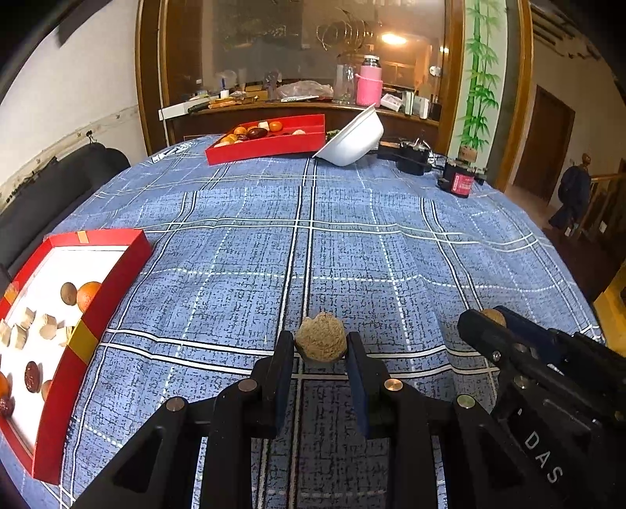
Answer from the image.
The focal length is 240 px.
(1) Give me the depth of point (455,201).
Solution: Maybe 31.2 centimeters.
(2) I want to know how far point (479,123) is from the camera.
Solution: Around 58.2 centimeters.
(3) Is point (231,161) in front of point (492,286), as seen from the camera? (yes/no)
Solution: no
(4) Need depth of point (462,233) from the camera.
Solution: 24.6 centimeters.
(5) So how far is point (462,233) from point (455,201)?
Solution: Looks like 10.0 centimeters.
